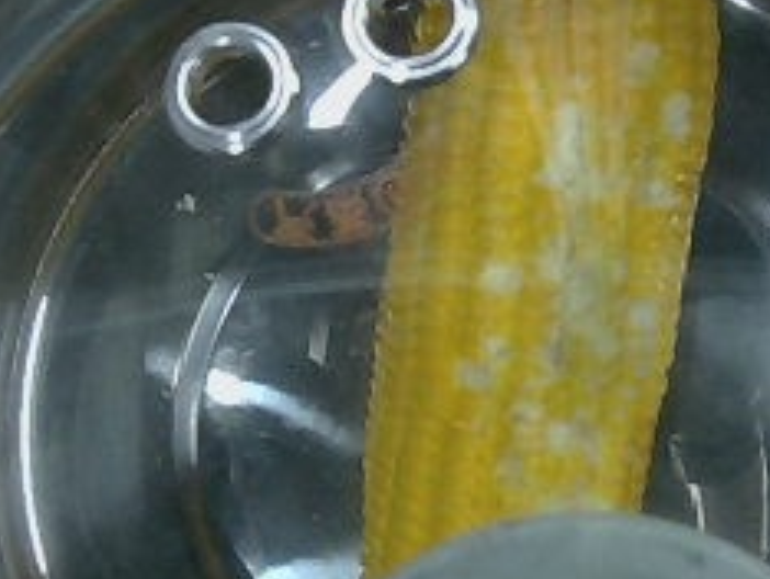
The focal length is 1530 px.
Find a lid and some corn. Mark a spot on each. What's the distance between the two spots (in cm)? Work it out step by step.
Lid: pixel (524, 100), depth ≈ 24.7 cm
Corn: pixel (554, 159), depth ≈ 24.7 cm
Gap in the image plane ≈ 1.1 cm
Depth gap = 24.7 - 24.7 = 0.0 cm
Total distance = √(gap in the image plane² + depth gap²) = √(1.1² + 0.0²) = 1.1 cm
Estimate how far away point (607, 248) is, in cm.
24.3
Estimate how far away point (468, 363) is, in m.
0.247
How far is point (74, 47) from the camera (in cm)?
22.2
